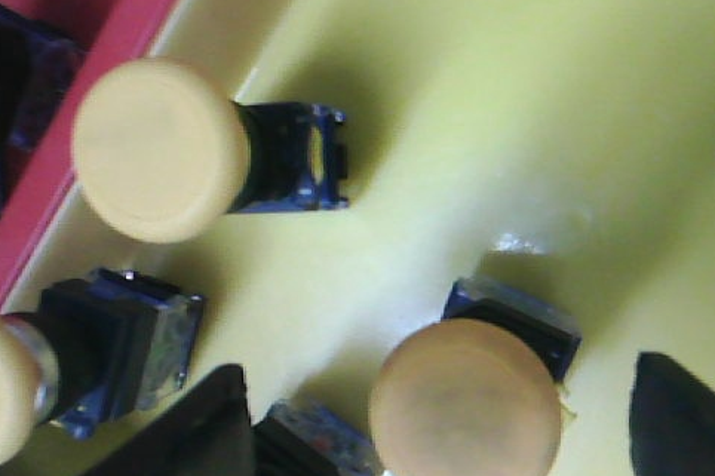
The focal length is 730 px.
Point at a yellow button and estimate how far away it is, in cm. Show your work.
Pixel: (159, 143)
Endpoints: (99, 79), (215, 218)
Size in pixels = sqrt((215 - 99)**2 + (218 - 79)**2) = 181 px
Actual size ~ 3.8 cm
Depth = focal length * actual size / size in pixels = 730 * 3.8 / 181 = 15.3 cm
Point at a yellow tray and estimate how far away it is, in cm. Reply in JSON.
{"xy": [626, 98], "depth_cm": 20.8}
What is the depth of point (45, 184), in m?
0.212
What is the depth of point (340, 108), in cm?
22.6
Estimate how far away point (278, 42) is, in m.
0.229
